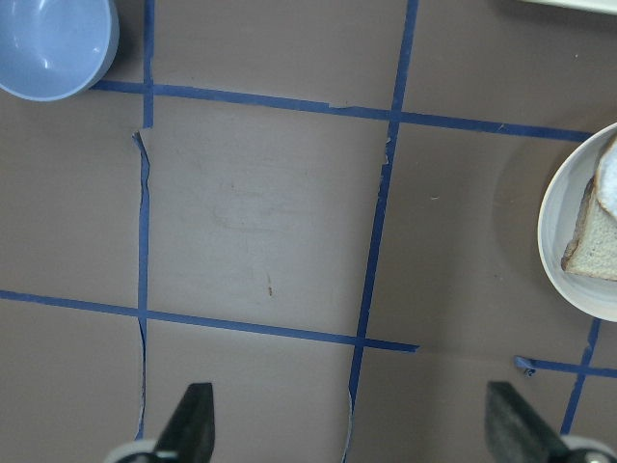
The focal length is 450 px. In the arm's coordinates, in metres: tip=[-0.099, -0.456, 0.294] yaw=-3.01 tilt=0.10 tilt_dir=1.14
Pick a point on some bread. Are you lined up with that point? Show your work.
Bread: at (590, 256)
Going straight down, the gripper lands at: (340, 232)
Gap right in the image ~ 0.237 m
Gap up in the image ~ -0.020 m
Image right, in the arm's axes = (cos(yaw), sin(yaw)) = (cos(-3.01), sin(-3.01)) = (-0.991, -0.131)
Image up, in the arm's axes = (-sin(yaw), cos(yaw)) = (0.131, -0.991)
Move = gap right * image right + gap up * image up = 0.237 * (-0.991, -0.131) + (-0.020) * (0.131, -0.991) = (-0.237, -0.011) m
Goal = tip + move = (-0.099, -0.456) + (-0.237, -0.011) = (-0.336, -0.467) m
Length of the move = sqrt((-0.237)**2 + (-0.011)**2) = 0.237 m
Lined up (within 0.02 m)? 0.237 >= 0.02, so no
